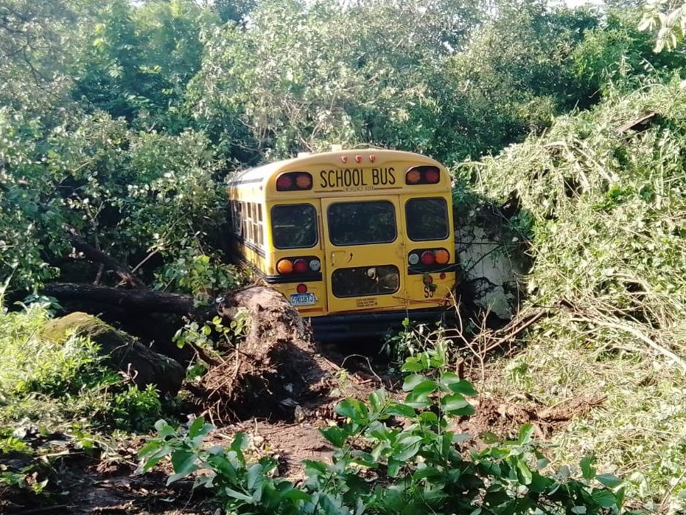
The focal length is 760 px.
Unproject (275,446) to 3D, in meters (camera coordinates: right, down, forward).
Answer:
(-0.44, 1.23, 4.99)

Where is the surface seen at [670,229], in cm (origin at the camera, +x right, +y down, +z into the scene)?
(284, -24, 656)

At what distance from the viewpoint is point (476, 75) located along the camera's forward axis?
13.3 meters

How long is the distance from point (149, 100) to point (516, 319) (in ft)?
35.7

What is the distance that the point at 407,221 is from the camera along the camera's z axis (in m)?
7.70

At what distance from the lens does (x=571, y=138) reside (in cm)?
836

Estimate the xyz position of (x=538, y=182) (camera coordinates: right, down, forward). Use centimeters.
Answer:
(211, -81, 821)

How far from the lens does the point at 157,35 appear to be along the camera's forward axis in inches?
742

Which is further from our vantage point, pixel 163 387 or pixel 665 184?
pixel 665 184

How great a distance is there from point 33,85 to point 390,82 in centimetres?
554

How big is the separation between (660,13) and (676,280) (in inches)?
106

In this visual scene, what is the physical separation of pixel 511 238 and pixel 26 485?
6.18 metres

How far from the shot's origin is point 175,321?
7910 millimetres

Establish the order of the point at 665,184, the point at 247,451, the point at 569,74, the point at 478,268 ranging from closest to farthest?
the point at 247,451 < the point at 665,184 < the point at 478,268 < the point at 569,74

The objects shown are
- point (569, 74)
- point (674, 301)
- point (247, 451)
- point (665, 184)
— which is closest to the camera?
point (247, 451)

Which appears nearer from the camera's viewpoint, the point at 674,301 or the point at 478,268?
the point at 674,301

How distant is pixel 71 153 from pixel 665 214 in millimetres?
6795

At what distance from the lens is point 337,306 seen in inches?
302

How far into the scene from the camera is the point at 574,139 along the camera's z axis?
8.31 metres

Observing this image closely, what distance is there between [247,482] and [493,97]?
11.6 m

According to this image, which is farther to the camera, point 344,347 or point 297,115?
point 297,115

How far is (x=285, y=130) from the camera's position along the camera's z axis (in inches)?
481

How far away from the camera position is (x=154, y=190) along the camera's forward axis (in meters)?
10.3
